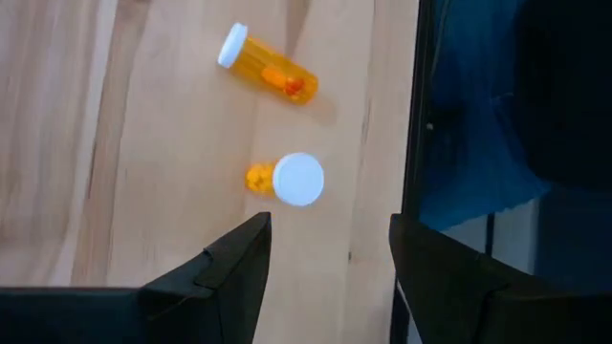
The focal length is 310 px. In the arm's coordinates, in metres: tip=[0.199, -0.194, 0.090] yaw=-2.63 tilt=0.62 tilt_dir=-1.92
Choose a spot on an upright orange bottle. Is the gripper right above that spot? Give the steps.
Upright orange bottle: pixel (286, 179)
Spot straight below the gripper: (243, 209)
Error right in the image ~ 0.004 m
Error up in the image ~ 0.020 m
Image right, in the arm's axes = (cos(yaw), sin(yaw)) = (cos(-2.63), sin(-2.63)) = (-0.872, -0.490)
Image up, in the arm's axes = (-sin(yaw), cos(yaw)) = (0.490, -0.872)
Move = error right * image right + error up * image up = 0.004 * (-0.872, -0.490) + 0.020 * (0.490, -0.872) = (0.006, -0.019) m
Goal = tip + move = (0.199, -0.194) + (0.006, -0.019) = (0.205, -0.213) m
Distance to move = sqrt(0.006**2 + (-0.019)**2) = 0.01992 m
Lined up (within 0.02 m)? 0.01992 < 0.02, so yes
